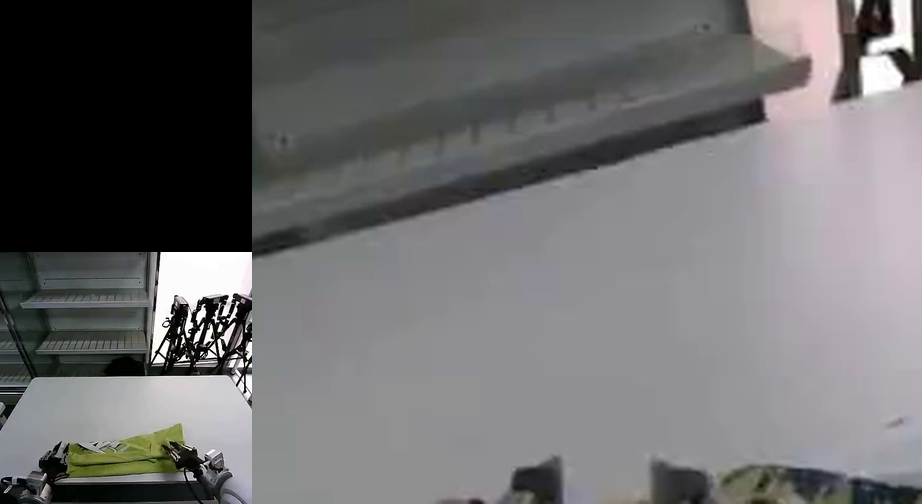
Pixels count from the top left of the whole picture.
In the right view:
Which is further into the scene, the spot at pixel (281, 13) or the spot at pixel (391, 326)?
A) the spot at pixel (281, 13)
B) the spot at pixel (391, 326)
A
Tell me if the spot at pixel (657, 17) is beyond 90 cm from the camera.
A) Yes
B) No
A
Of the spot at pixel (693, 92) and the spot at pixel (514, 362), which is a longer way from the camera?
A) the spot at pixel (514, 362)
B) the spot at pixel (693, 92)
B
